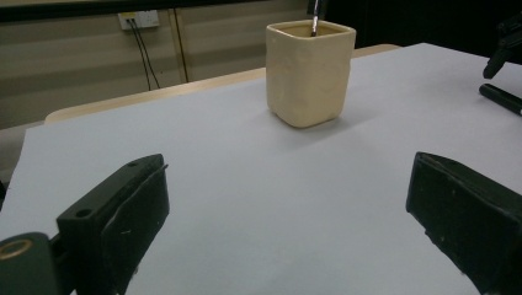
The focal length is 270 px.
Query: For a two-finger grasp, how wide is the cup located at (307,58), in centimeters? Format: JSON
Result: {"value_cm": 9.7}
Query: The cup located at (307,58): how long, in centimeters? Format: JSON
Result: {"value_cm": 13.6}
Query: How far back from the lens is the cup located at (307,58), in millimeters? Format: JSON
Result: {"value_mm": 271}
